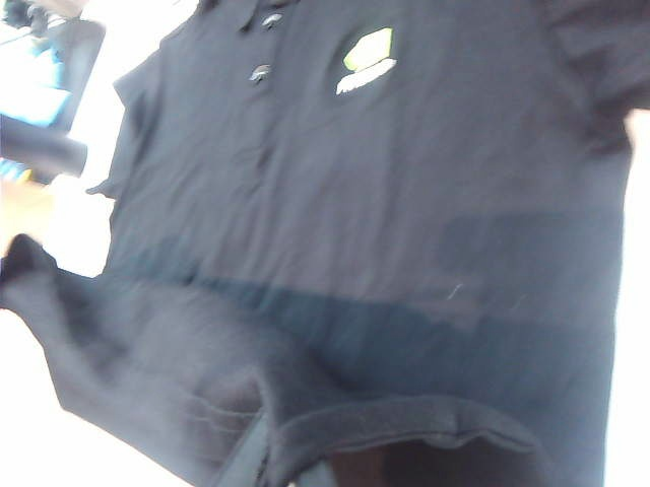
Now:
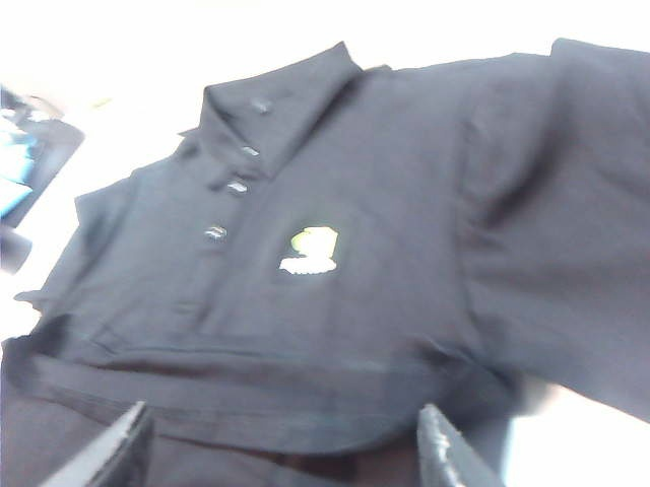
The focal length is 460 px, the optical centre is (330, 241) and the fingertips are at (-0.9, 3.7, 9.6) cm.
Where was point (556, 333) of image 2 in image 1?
out of view
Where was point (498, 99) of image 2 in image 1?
out of view
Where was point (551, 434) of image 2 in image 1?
out of view
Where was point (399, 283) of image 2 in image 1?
[471, 59]
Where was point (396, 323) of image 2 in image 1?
[475, 103]
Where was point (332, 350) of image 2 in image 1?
[406, 151]
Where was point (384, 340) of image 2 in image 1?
[463, 125]
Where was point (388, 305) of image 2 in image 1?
[462, 87]
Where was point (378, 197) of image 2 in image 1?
out of view
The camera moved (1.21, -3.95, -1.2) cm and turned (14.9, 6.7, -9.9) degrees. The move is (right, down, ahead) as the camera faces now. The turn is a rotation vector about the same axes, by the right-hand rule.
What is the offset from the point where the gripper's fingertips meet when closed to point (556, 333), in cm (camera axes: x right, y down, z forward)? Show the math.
Same point in image 1: out of view, so can't triangulate
Depth by eye ≈ 20.2 cm
Right of the camera = (x − centre x) × depth / focal length = (556 − 330) × 20.2 / 460 = 9.9 cm
Down from the camera = (y − centre y) × depth / focal length = (333 − 241) × 20.2 / 460 = 4.0 cm
Offset = (right, down, depth) − fingertips = (9.9, 4.0, 20.2) − (-0.9, 3.7, 9.6) = (10.8, 0.3, 10.6) cm
Would the fingertips close on that exact spot? no
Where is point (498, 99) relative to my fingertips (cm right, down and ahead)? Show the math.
Same point in image 1: out of view, so can't triangulate
Depth by eye ≈ 29.4 cm
Right of the camera ≈ 10.6 cm
Down from the camera ≈ -9.0 cm
Offset = (right, down, depth) − fingertips = (10.6, -9.0, 29.4) − (-0.9, 3.7, 9.6) = (11.5, -12.7, 19.8) cm
Would the fingertips close on that exact spot? no
